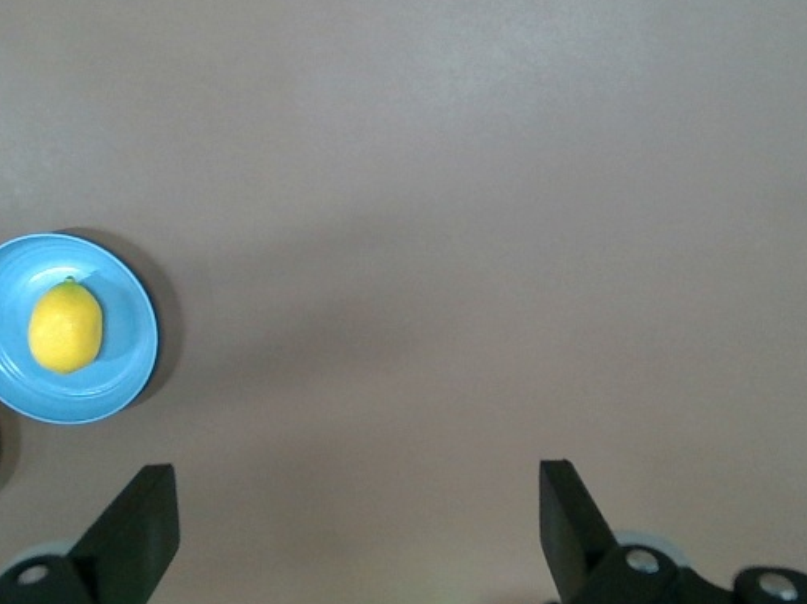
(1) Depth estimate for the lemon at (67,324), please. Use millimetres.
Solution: The lemon at (67,324) sits about 566 mm away.
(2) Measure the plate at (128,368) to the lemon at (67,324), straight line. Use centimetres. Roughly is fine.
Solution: ~8 cm
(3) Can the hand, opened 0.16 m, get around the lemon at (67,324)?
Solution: Yes
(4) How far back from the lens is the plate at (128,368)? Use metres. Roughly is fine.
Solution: Roughly 0.62 m from the viewpoint.
